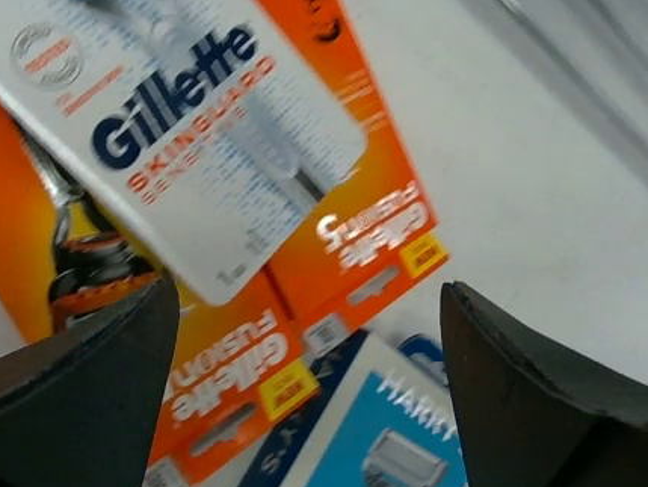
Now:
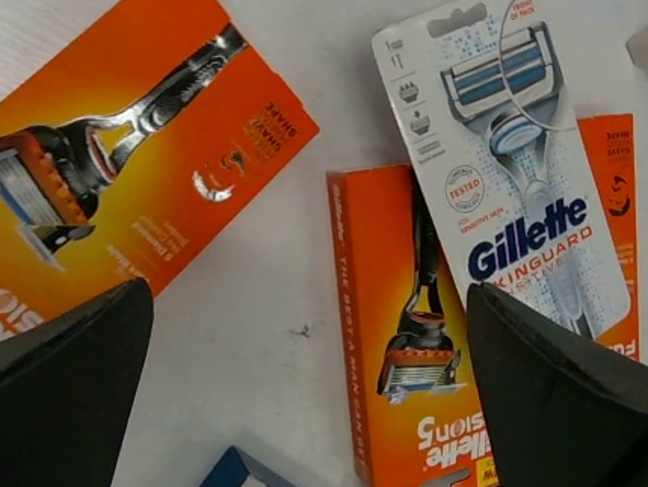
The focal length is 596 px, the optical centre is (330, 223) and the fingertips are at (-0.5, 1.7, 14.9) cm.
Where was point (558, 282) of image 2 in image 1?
[247, 138]
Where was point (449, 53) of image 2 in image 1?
out of view
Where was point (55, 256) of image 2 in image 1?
out of view
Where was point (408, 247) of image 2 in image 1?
[24, 161]
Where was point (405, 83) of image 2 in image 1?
out of view
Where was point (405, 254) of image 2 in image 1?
[23, 172]
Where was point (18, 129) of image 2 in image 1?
out of view
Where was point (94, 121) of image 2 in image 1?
out of view
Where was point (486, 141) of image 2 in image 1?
out of view
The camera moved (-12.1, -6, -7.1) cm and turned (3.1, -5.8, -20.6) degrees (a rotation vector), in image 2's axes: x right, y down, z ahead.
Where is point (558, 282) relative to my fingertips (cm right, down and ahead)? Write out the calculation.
In image 1: (247, 138)
Lens distortion: small
Without the rotation = (247, 138) rotated by (-3.1, 5.8, 20.6) degrees = (336, 158)
Parallax in x = 336 - 558 = -222 px
Pixels from centre = 336 - 330 = 6 px
Depth = (focal length × move right - pixels from centre × move ahead) / parallax = (596 × (-12.1) - 6 × (-7.1)) / (-222) = (-7211.6 - (-42.6)) / (-222) = -7169 / (-222) = 32.3 cm
Right of the camera = (x - centre x) × depth / focal length = (558 - 330) × 32.3 / 596 = 12.4 cm
Down from the camera = (y - centre y) × depth / focal length = (282 - 223) × 32.3 / 596 = 3.2 cm
Offset = (right, down, depth) - fingertips = (12.4, 3.2, 32.3) - (-0.5, 1.7, 14.9) = (12.9, 1.5, 17.4) cm
Is that point where the fingertips would close? no
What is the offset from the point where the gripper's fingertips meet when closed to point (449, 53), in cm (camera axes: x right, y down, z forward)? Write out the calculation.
In image 1: out of view, so can't triangulate
Estimated depth ≈ 28.6 cm
Right of the camera = (x - centre x) × depth / focal length = (449 - 330) × 28.6 / 596 = 5.7 cm
Down from the camera = (y - centre y) × depth / focal length = (53 - 223) × 28.6 / 596 = -8.2 cm
Offset = (right, down, depth) - fingertips = (5.7, -8.2, 28.6) - (-0.5, 1.7, 14.9) = (6.2, -9.9, 13.7) cm
Is that point where the fingertips would close? no
